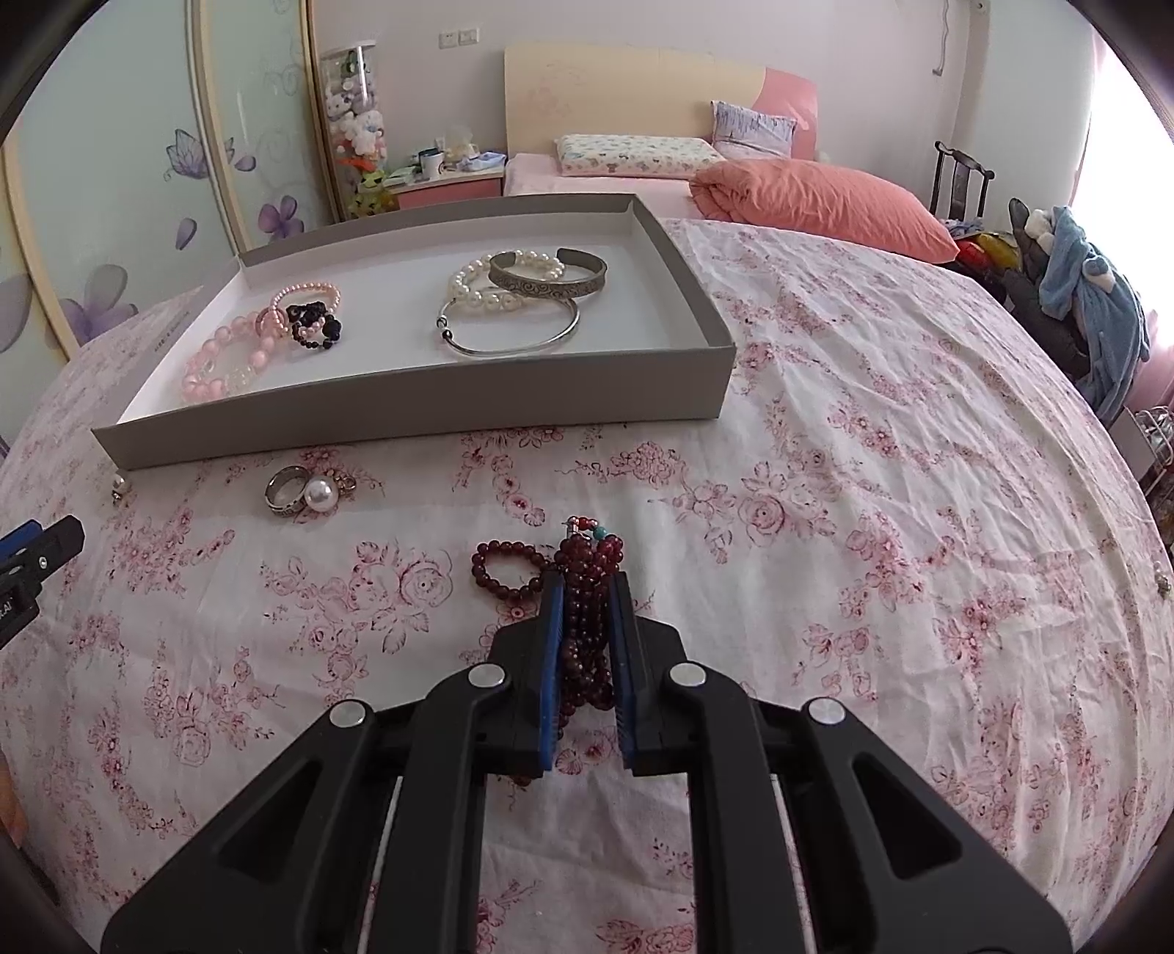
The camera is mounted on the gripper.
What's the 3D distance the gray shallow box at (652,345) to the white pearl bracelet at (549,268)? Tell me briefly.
About 0.088 m.
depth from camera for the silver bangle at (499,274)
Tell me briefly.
Close to 0.220 m.
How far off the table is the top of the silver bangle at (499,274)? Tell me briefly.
Its top is 0.017 m up.
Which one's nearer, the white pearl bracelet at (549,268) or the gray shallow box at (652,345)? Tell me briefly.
The gray shallow box is nearer.
